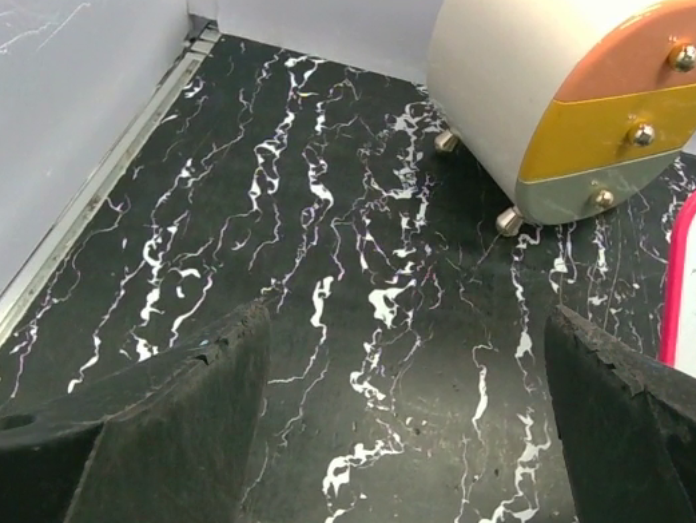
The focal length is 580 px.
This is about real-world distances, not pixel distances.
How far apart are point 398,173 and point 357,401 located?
26.1 centimetres

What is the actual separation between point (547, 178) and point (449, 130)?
0.529 ft

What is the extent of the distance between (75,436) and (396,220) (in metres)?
0.49

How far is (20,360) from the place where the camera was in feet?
1.39

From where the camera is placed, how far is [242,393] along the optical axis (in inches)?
5.14

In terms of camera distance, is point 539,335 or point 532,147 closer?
point 532,147

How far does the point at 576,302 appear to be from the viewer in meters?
0.52

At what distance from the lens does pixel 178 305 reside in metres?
0.47

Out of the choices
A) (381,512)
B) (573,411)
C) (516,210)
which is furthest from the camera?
(516,210)

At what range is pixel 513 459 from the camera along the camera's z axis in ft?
1.37

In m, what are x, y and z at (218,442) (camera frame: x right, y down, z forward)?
(-0.025, 0.035, 0.116)

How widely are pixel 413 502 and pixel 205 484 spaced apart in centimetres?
31.4

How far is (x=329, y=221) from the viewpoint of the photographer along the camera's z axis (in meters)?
0.54

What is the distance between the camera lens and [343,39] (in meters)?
0.72

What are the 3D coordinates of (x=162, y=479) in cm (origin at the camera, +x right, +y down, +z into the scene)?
(-2.8, 3.3, 9.3)

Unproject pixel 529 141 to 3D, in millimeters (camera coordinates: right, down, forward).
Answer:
(144, -95, 443)

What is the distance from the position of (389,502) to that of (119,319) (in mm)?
239

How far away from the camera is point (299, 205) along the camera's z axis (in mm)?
552

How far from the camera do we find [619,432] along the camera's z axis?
0.295ft

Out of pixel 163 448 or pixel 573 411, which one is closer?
pixel 163 448

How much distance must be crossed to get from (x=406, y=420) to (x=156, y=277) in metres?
0.23

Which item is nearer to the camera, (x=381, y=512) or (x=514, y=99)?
(x=381, y=512)

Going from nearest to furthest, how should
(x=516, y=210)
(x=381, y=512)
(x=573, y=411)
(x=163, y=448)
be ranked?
(x=163, y=448) < (x=573, y=411) < (x=381, y=512) < (x=516, y=210)
